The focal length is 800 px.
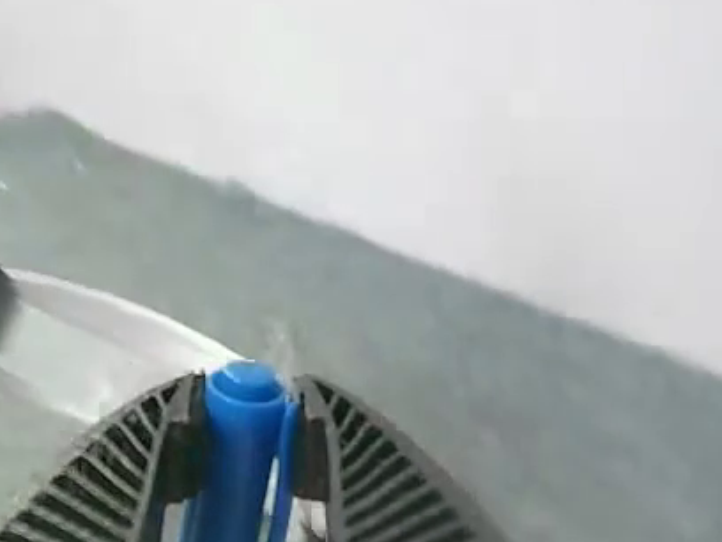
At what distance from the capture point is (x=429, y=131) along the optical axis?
56.7 centimetres

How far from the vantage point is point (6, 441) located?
1.431 feet

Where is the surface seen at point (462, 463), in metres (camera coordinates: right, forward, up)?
(0.057, 0.465, -0.109)

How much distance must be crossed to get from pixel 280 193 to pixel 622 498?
352 millimetres

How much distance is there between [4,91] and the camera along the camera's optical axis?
0.78 m

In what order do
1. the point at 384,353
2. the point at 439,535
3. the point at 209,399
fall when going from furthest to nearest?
the point at 384,353 → the point at 209,399 → the point at 439,535

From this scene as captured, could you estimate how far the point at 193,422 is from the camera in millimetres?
118

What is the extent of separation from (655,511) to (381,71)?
0.32 meters

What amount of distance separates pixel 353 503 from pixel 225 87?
57.7 cm

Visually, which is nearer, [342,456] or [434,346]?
[342,456]

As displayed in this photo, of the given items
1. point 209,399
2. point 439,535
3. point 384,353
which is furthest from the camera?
point 384,353

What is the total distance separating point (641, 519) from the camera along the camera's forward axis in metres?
0.45

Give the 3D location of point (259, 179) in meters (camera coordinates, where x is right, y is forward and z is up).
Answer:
(-0.087, 0.672, 0.078)

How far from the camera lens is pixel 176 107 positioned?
0.68 m

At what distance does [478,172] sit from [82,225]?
0.30 m

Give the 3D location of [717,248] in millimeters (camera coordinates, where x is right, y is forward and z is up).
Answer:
(217, 507, 14)

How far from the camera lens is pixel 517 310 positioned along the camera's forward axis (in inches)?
22.42

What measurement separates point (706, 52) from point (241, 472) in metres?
0.41

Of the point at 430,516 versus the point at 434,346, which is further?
the point at 434,346

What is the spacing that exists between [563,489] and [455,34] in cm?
28.4

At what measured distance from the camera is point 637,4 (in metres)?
0.45

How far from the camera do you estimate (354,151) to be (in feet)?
2.00

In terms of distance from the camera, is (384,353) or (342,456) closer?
(342,456)
